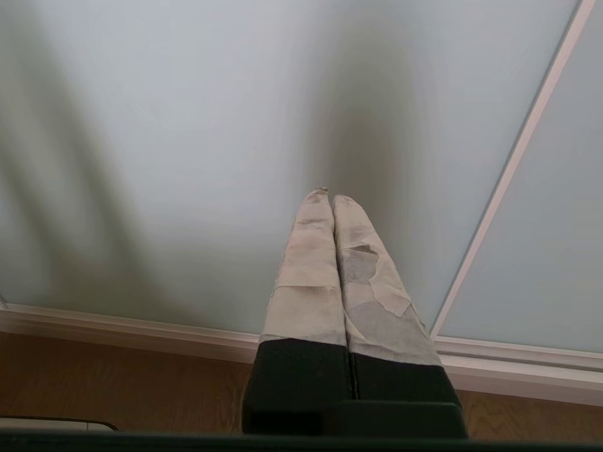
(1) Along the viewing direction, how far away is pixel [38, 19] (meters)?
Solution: Roughly 0.393m.
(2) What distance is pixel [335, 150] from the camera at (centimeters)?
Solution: I'd say 46.6cm.
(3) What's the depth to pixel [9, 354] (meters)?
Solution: I'd say 0.820m.
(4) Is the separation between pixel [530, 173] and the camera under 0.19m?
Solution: No
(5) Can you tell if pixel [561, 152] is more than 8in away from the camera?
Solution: Yes
